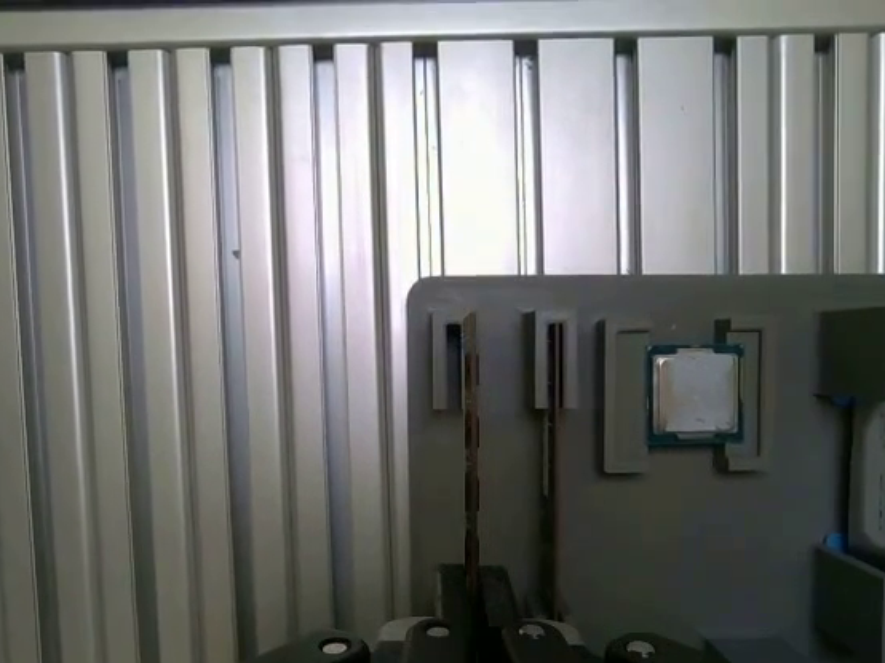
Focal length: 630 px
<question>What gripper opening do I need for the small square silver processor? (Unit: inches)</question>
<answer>About 1.3 inches.</answer>
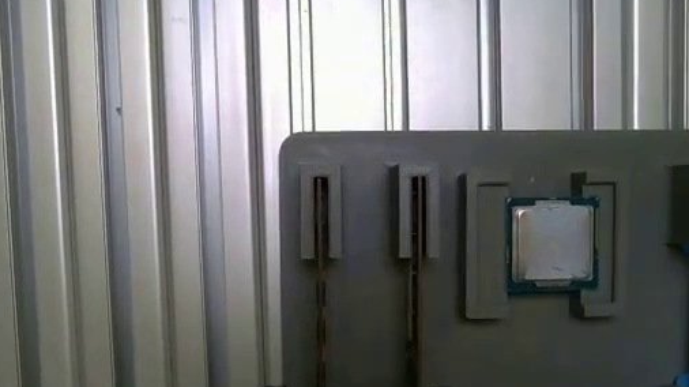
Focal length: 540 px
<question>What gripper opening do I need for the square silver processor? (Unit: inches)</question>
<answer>About 1.3 inches.</answer>
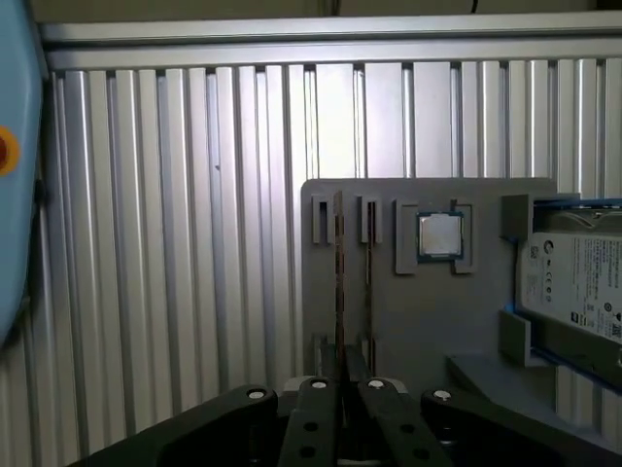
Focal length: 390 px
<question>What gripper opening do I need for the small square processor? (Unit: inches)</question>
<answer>About 1.3 inches.</answer>
